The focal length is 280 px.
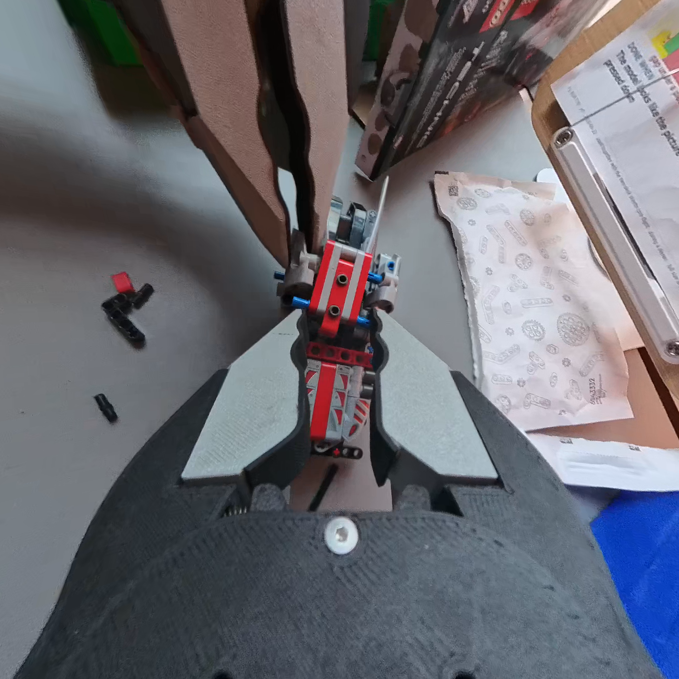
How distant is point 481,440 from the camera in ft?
0.24

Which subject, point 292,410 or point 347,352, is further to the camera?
point 347,352

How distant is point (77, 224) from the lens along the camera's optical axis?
0.20m

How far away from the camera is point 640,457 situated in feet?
0.81

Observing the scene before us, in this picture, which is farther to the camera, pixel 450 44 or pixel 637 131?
pixel 637 131

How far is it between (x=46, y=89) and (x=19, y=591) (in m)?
0.33

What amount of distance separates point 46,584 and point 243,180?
8.93 inches

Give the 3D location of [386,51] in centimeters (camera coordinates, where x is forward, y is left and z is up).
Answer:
(28.7, -4.7, 29.0)

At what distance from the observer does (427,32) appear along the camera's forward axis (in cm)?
17.0

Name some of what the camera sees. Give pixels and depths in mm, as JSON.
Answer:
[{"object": "set box", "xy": [459, 73], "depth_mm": 224}, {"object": "printed paper bag", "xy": [533, 312], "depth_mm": 260}]

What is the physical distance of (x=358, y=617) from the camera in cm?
4.1

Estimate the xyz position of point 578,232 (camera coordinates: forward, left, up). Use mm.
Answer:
(295, -248, 111)

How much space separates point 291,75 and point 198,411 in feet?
0.40

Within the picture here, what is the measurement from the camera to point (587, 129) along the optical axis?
237 mm

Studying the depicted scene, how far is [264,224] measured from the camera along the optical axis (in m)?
0.12

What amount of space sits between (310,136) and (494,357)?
0.22m

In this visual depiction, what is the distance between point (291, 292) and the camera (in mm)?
144

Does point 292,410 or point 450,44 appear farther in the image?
point 450,44
